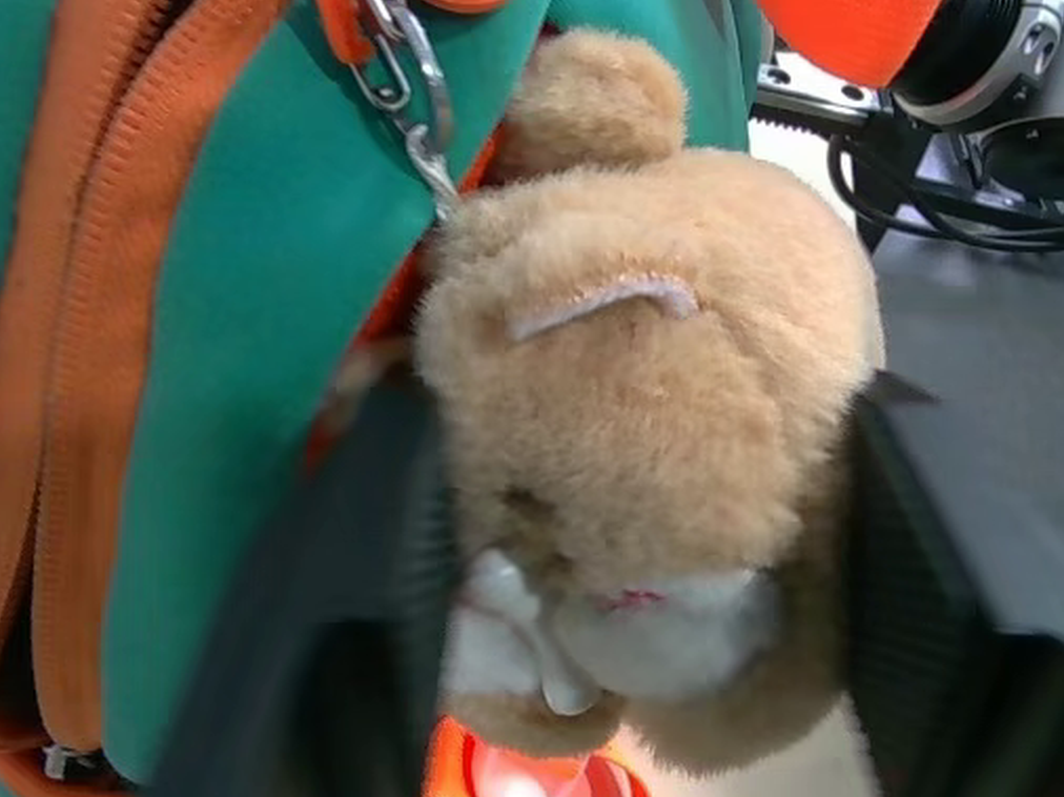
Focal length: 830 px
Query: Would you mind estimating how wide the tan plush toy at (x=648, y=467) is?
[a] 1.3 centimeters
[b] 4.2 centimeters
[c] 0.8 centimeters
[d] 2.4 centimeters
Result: [b] 4.2 centimeters
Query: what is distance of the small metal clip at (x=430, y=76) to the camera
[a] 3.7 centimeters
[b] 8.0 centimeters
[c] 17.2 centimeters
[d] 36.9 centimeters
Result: [b] 8.0 centimeters
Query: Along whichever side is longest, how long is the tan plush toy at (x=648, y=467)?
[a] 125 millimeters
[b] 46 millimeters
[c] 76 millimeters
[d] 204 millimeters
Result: [c] 76 millimeters
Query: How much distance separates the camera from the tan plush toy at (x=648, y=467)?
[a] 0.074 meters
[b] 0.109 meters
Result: [a] 0.074 meters
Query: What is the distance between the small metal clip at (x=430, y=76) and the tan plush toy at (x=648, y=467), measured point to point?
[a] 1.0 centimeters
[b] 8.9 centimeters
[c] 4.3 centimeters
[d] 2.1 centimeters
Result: [c] 4.3 centimeters
